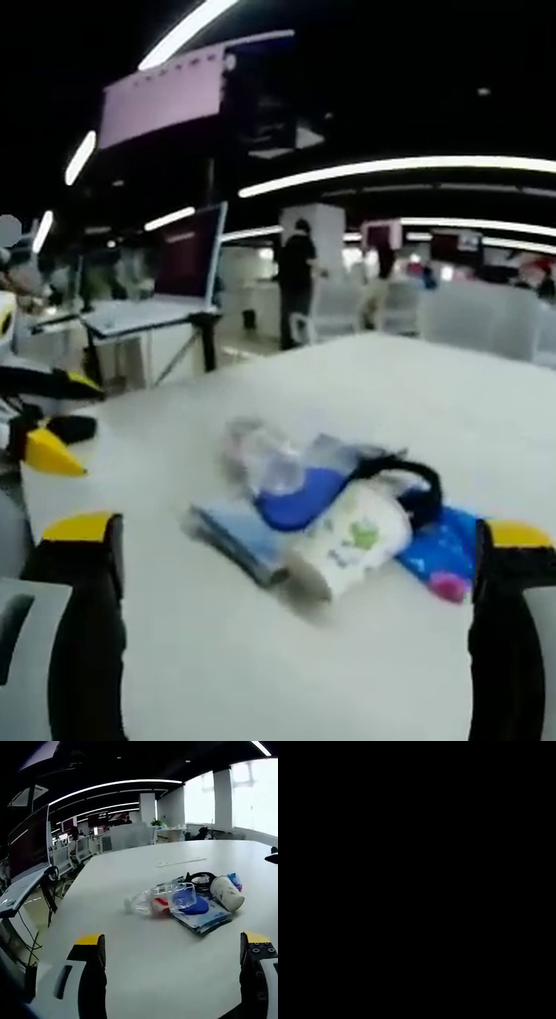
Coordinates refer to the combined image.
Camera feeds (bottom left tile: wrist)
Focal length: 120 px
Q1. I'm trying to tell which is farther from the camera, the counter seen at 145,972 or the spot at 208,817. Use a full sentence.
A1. Looking at the counter seen at 145,972 and the spot at 208,817, the one further back is the spot at 208,817.

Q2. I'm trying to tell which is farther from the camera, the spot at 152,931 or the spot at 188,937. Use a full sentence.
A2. Looking at the spot at 152,931 and the spot at 188,937, the one further back is the spot at 152,931.

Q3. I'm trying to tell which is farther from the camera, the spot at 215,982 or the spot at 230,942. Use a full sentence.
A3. Looking at the spot at 215,982 and the spot at 230,942, the one further back is the spot at 230,942.

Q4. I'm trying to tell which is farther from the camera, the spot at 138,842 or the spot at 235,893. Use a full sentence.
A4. Looking at the spot at 138,842 and the spot at 235,893, the one further back is the spot at 138,842.

